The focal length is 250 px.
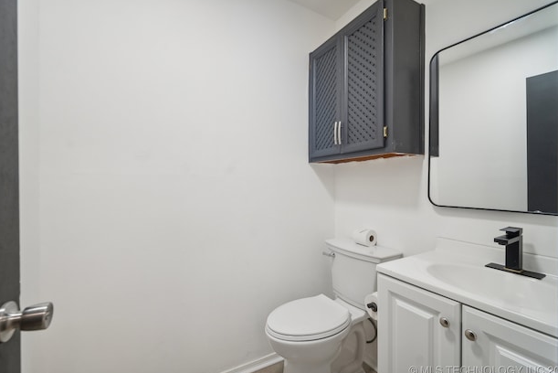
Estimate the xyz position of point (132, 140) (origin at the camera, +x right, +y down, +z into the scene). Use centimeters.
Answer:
(-77, -24, 134)

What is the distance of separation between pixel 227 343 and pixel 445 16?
223cm

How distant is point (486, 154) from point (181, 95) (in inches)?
62.9

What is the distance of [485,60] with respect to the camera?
115cm

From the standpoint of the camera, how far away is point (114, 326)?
130cm

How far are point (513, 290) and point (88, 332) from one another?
189 centimetres

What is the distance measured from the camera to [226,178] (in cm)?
159

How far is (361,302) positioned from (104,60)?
191 centimetres

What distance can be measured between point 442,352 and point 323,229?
1140mm

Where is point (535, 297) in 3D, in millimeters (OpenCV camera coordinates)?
(907, 392, 871)

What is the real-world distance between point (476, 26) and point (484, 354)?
1386 millimetres

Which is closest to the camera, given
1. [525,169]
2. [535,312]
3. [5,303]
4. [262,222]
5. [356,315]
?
[5,303]

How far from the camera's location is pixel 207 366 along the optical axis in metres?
1.51

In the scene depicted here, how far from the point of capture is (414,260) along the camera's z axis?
3.76 feet

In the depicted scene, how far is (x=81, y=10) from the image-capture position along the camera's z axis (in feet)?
4.02

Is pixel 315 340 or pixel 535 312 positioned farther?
pixel 315 340

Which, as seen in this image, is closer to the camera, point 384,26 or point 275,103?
point 384,26

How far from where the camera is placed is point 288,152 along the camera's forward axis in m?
1.81

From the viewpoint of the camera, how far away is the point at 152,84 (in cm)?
138

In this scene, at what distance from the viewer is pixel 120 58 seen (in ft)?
4.29

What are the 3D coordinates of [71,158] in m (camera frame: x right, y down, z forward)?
(-0.99, -0.13, 1.22)

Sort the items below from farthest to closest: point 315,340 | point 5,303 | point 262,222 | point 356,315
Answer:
point 262,222 > point 356,315 > point 315,340 > point 5,303

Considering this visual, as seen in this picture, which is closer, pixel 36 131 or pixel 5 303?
pixel 5 303
